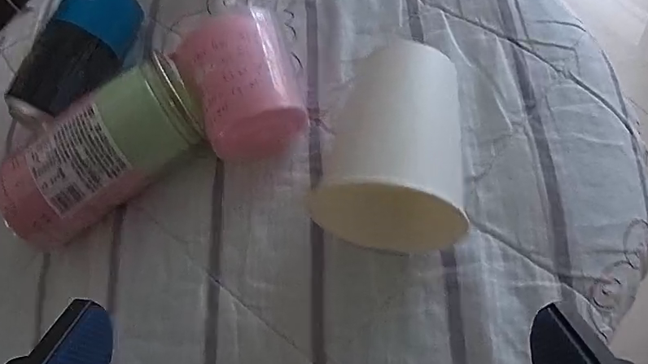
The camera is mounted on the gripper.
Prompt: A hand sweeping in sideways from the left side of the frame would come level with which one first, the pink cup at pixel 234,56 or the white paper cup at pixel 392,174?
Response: the pink cup

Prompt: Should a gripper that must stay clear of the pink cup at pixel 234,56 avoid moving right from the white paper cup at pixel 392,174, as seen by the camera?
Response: no

